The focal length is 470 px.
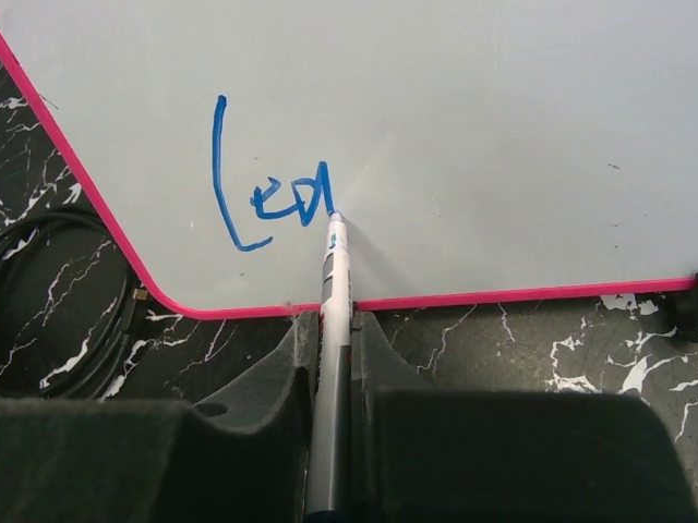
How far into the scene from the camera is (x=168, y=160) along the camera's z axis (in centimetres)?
19.4

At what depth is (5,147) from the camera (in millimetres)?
363

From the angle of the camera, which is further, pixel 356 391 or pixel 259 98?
pixel 259 98

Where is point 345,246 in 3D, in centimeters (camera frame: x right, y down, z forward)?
(-0.1, -0.5, 17.7)

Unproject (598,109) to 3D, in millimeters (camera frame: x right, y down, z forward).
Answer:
(82, -50, 153)

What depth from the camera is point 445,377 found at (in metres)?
0.226

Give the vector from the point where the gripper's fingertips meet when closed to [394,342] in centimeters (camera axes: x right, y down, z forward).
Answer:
(2.6, 2.2, 8.9)

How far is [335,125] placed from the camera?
0.566 feet

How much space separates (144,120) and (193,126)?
0.020m

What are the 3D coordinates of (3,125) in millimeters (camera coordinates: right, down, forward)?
(-267, -105, 371)

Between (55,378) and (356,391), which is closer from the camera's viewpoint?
(356,391)

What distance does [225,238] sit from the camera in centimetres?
21.3

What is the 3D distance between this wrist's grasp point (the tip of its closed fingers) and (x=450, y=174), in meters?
0.072

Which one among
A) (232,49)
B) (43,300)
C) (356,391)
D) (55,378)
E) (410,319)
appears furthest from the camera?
(43,300)

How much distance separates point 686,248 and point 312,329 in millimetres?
150

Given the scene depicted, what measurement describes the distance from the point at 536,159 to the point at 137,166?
157mm

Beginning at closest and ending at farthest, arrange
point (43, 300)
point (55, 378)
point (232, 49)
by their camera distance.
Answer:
point (232, 49)
point (55, 378)
point (43, 300)

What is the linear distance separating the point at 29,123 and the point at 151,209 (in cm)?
23.4

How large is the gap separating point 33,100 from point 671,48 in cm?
22.5

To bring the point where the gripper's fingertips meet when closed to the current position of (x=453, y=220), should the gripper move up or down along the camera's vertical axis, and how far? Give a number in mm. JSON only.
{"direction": "up", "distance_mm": 35}

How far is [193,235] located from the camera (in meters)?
0.215

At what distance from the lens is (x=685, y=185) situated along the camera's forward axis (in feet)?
0.531

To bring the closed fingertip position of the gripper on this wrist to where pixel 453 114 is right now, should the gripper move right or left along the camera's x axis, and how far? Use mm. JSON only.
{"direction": "right", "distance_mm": 39}

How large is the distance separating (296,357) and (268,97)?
0.106 metres

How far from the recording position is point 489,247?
0.629 feet

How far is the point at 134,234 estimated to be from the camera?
8.67 inches

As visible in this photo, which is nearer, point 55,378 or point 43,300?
point 55,378
